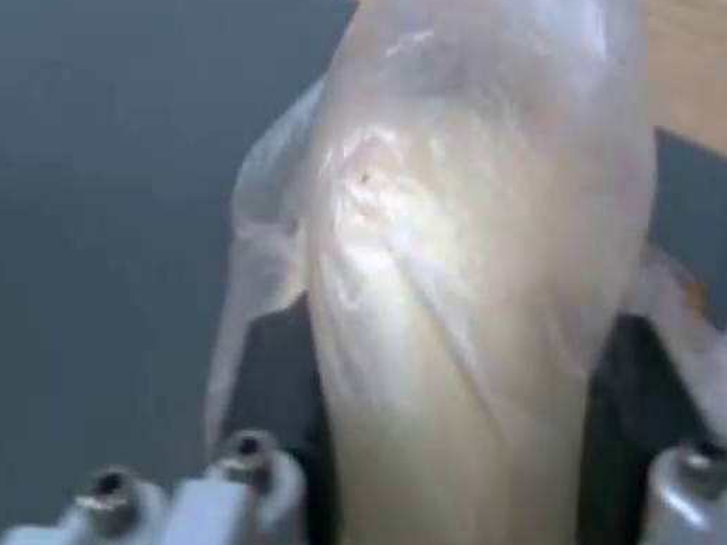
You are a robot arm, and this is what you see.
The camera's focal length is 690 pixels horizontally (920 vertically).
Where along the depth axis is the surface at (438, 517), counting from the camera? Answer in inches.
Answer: 3.7 in
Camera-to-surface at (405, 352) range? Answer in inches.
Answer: 3.7 in
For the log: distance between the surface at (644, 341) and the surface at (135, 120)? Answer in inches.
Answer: 6.5 in
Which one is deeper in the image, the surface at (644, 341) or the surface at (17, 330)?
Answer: The surface at (17, 330)
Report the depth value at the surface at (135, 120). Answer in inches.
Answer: 8.5 in
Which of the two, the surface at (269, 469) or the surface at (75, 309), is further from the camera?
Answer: The surface at (75, 309)
